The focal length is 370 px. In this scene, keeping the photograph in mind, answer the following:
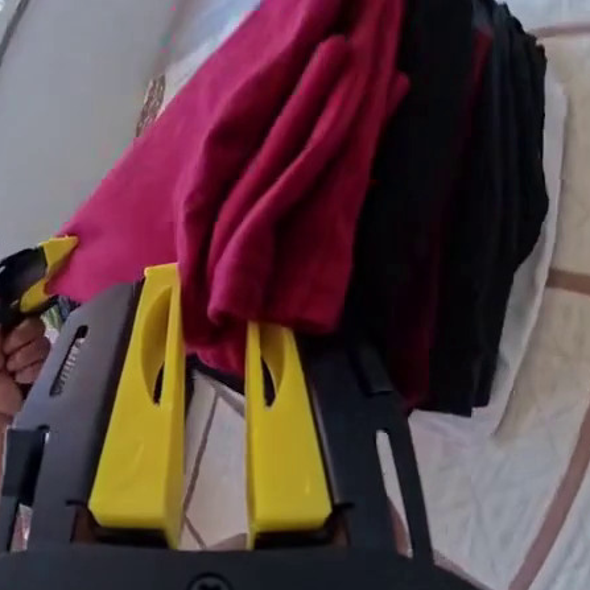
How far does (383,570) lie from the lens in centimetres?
4.8

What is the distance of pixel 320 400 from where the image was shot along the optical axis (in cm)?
8.0

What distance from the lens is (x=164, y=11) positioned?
983 mm

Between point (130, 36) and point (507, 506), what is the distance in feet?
4.525

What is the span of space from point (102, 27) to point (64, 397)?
1.329 meters

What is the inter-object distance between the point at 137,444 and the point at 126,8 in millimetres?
1392

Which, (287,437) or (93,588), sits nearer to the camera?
(93,588)

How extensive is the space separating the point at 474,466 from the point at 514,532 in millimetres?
53

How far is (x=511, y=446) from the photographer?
0.210 m

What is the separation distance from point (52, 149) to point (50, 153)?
0.043 ft

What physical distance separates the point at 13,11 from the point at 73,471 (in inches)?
57.19

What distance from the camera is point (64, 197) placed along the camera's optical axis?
91.4 centimetres

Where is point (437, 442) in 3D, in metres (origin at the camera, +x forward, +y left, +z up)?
(0.248, -0.106, -0.103)

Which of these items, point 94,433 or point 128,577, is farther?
point 94,433

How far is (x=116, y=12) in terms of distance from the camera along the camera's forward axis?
0.910 m

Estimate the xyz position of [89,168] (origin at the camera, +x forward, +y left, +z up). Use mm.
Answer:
(937, 590, 387)

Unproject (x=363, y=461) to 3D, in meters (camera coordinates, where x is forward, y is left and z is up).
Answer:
(0.069, -0.015, -0.033)

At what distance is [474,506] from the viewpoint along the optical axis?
0.703 ft

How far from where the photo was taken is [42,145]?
86.9 cm

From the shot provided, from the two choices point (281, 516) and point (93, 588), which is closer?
point (93, 588)

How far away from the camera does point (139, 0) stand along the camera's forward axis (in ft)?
3.076
